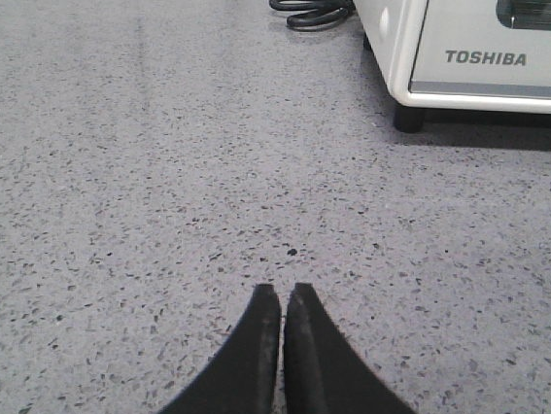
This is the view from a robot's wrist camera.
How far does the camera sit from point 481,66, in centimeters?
23.5

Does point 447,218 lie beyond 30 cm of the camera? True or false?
false

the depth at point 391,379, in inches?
6.0

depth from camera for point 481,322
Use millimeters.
170

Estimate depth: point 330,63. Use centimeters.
37.2

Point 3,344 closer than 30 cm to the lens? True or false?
true

